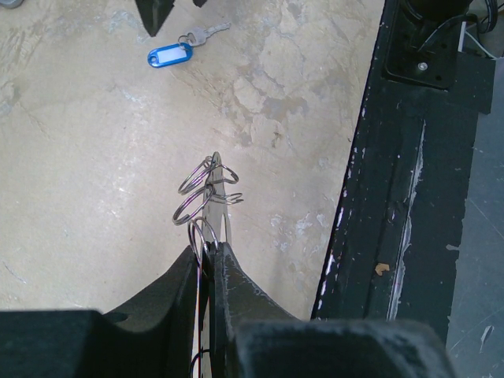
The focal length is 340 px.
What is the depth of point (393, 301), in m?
0.297
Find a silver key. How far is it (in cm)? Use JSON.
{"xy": [198, 35], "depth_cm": 37.4}
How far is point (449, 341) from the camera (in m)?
0.287
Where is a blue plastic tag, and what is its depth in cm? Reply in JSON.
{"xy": [174, 54], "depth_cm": 36.3}
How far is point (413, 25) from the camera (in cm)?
36.3
